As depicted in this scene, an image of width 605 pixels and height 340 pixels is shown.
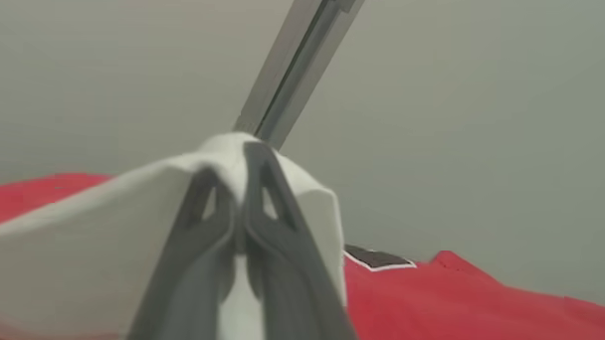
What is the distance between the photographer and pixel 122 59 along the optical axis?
412 millimetres

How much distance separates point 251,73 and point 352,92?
0.121 m

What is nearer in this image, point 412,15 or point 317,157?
point 412,15

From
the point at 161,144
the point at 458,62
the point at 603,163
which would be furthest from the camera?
the point at 603,163

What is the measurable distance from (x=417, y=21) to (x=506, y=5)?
10.4cm

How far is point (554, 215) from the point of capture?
80.7 cm

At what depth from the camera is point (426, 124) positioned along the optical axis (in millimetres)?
596

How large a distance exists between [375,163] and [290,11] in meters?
0.237

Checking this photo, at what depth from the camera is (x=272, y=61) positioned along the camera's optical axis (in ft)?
1.548

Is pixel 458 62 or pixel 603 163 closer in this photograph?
pixel 458 62

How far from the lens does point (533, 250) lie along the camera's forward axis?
855 millimetres

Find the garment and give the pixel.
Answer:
(505, 339)

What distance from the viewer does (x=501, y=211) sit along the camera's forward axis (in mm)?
755

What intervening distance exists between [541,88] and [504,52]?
0.301 ft

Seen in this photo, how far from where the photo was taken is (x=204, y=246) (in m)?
0.079

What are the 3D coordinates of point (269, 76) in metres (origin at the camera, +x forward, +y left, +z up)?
(0.482, 0.033, 0.094)

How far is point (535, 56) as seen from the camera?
1.914 feet

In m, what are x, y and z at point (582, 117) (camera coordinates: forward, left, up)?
(0.679, -0.369, 0.071)
